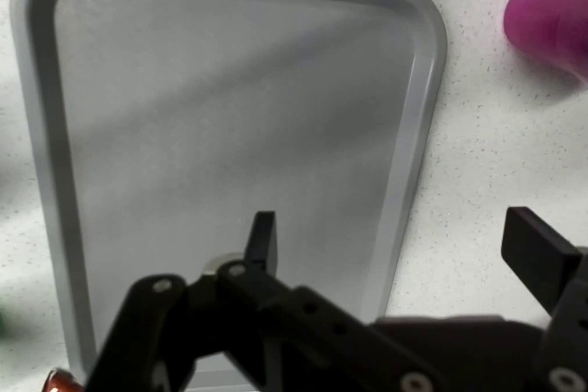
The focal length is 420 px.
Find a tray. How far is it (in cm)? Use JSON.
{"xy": [230, 92], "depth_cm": 32.9}
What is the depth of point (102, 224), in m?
0.36
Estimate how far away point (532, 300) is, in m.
0.50
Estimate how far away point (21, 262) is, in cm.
36.1
